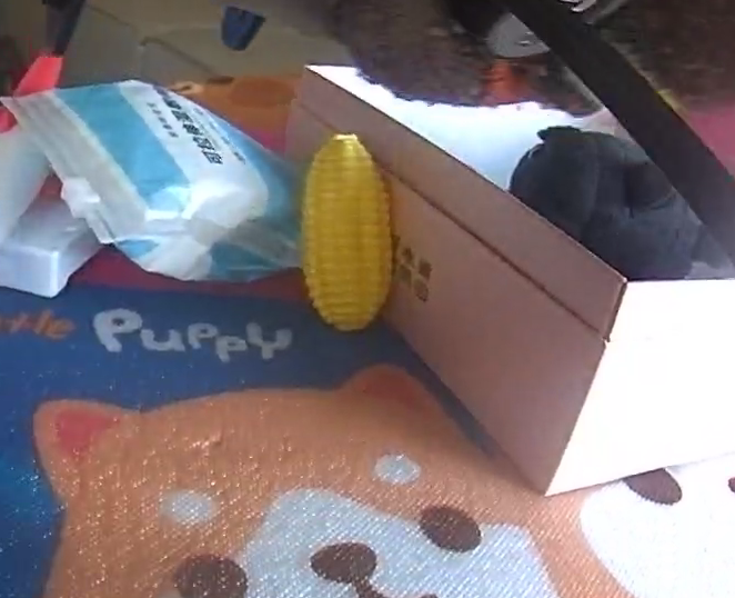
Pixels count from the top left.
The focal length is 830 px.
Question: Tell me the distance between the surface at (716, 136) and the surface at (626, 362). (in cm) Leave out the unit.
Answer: 31.5

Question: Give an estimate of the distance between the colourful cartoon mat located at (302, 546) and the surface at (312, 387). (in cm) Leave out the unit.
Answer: 6.9

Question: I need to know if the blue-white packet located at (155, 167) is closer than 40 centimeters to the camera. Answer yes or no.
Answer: yes

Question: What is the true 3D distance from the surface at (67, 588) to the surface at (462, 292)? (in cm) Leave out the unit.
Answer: 14.8

